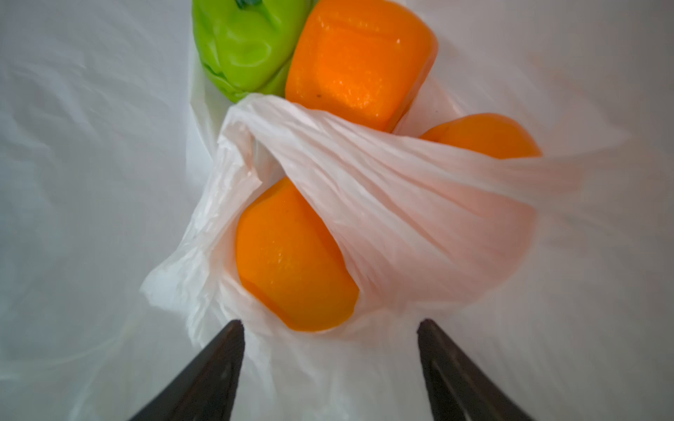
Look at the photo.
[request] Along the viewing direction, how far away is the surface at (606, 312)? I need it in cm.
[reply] 14.0 cm
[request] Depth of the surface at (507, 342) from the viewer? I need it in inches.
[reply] 5.9 in
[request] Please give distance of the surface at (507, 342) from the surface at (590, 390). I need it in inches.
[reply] 2.1 in
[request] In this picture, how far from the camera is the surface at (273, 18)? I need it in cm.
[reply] 9.9 cm
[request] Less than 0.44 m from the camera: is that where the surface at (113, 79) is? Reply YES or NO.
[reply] YES
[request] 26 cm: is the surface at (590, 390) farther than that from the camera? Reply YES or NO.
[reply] NO
